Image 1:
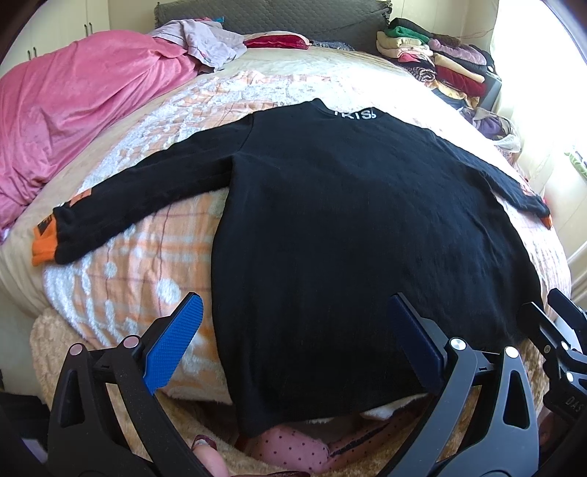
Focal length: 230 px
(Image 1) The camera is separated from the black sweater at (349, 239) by 20 centimetres.
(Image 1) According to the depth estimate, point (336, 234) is 20 centimetres from the camera.
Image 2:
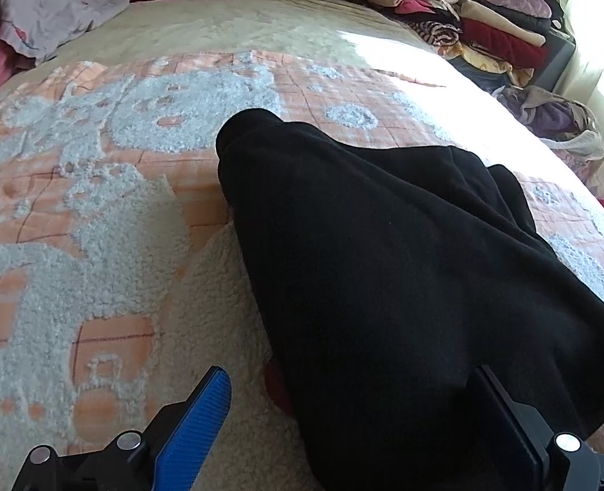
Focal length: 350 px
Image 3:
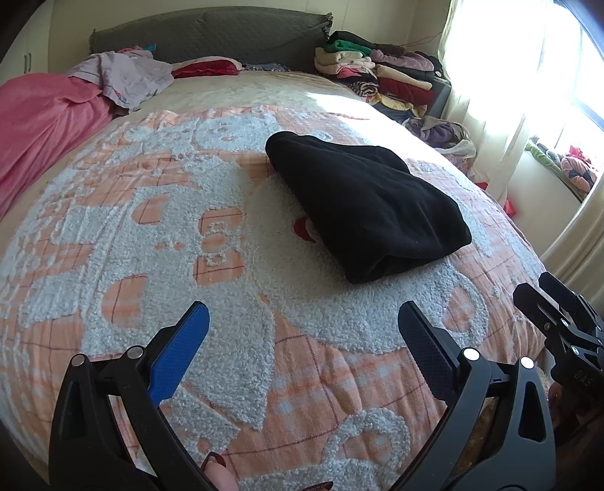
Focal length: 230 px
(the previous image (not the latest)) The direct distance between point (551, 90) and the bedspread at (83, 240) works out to 198 centimetres.
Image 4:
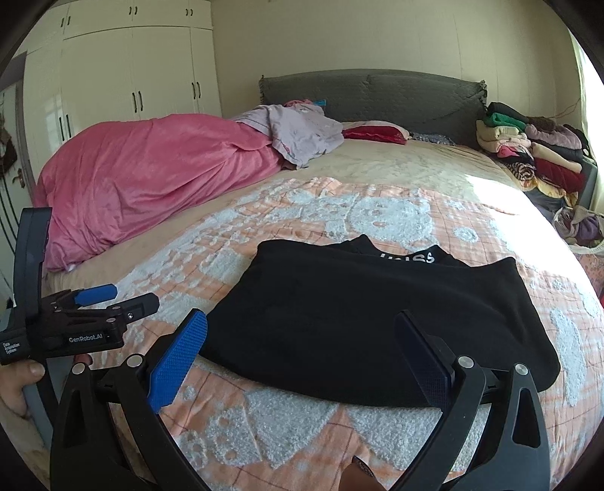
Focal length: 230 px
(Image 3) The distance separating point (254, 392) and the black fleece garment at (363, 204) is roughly 17 centimetres.
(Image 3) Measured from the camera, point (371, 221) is 19 centimetres away.
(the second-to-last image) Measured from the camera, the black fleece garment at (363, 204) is 20 centimetres away.
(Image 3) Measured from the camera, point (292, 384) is 14 centimetres away.
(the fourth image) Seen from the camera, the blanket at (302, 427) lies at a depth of 16 centimetres.
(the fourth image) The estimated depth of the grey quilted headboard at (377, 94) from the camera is 159 centimetres.
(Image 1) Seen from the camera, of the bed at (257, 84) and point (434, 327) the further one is the bed at (257, 84).
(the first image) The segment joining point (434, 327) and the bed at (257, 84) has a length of 63 centimetres.
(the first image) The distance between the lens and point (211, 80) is 54 centimetres.
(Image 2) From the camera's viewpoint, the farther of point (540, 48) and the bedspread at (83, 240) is point (540, 48).
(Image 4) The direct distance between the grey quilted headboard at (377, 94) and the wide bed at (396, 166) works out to 127 centimetres.
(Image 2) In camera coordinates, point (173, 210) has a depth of 22 centimetres.
